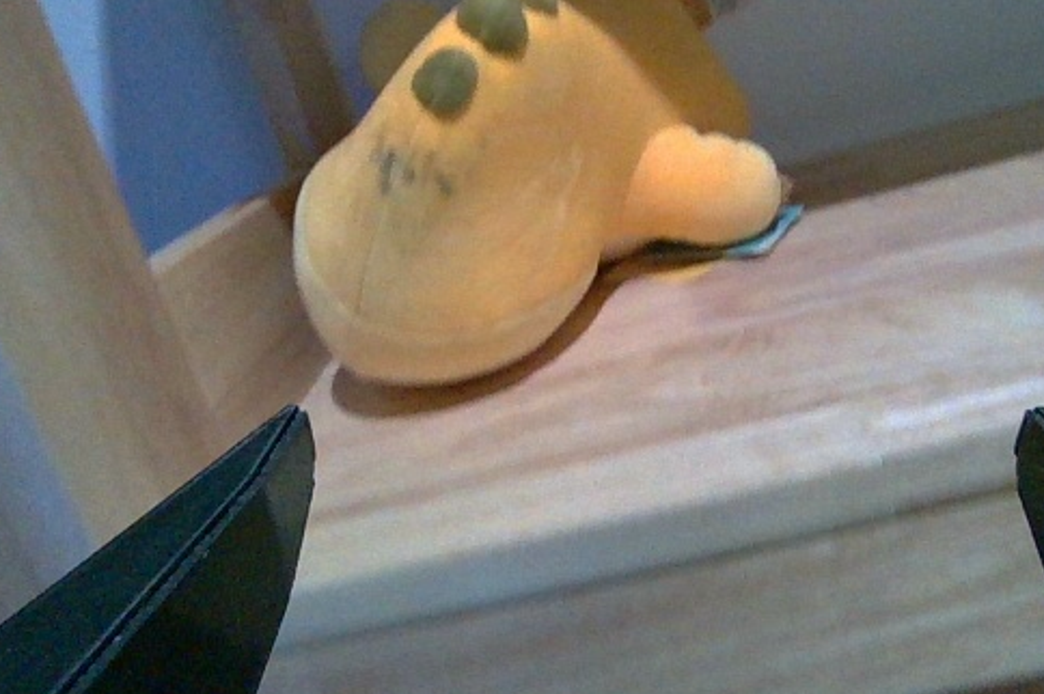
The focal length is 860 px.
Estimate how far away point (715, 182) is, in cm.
32.7
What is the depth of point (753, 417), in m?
0.225
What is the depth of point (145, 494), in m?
0.222
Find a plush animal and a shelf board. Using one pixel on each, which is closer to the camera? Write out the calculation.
Plush animal: pixel (525, 188), depth ≈ 26.6 cm
Shelf board: pixel (935, 348), depth ≈ 23.6 cm
Compare the depths: 23.6 < 26.6
Answer: shelf board
